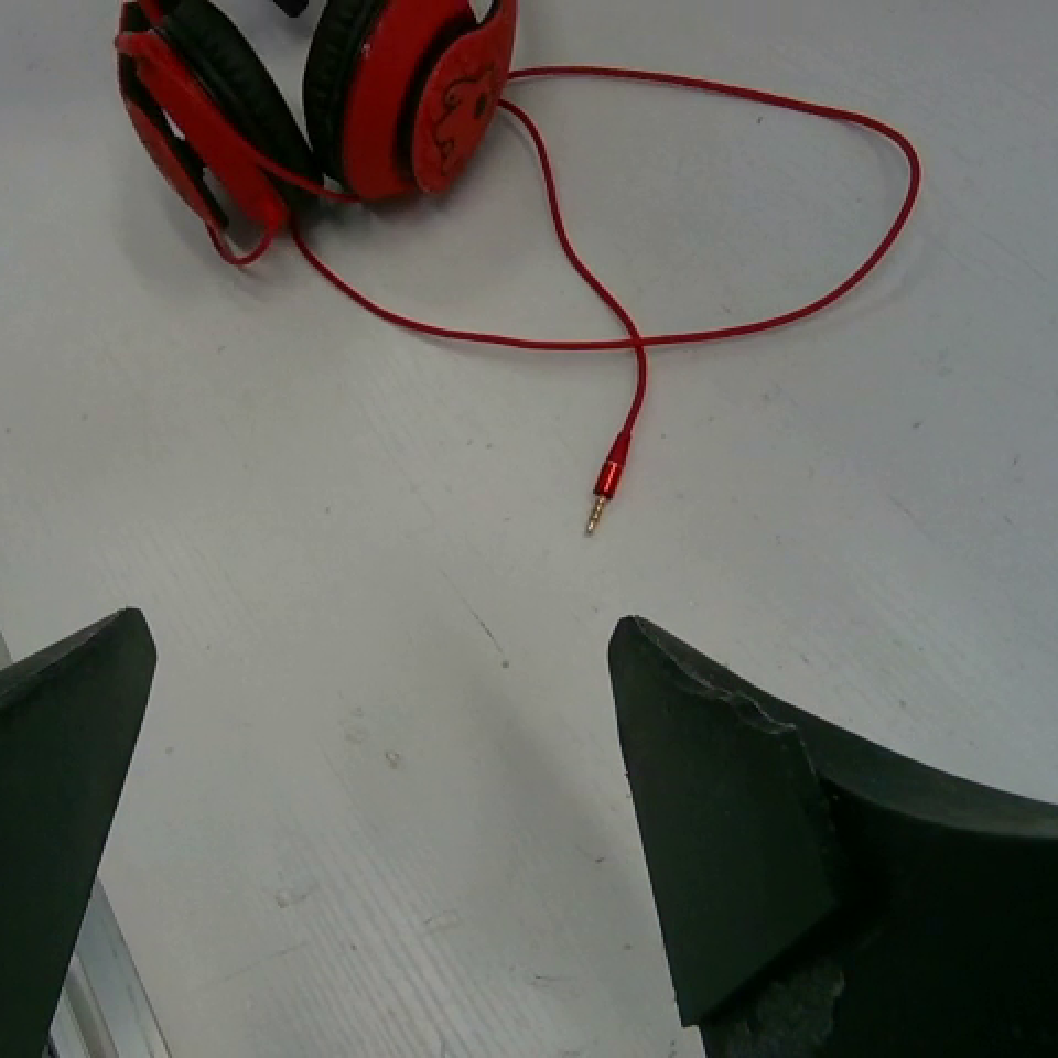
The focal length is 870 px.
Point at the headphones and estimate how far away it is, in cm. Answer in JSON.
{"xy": [406, 76], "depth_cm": 30.9}
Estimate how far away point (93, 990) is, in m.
0.277
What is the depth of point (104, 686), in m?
0.127
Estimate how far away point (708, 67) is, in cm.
36.5
